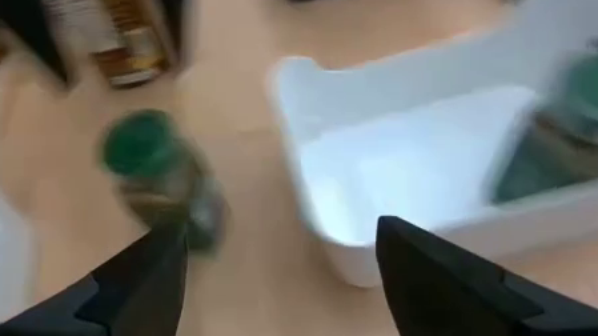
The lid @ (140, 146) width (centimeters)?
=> About 4.0 centimeters
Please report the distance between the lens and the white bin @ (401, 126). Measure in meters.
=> About 0.323 meters
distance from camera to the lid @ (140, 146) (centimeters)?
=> About 22.7 centimeters
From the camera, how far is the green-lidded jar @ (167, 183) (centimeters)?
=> About 23.4 centimeters
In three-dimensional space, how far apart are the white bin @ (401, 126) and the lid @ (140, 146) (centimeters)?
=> About 19.9 centimeters
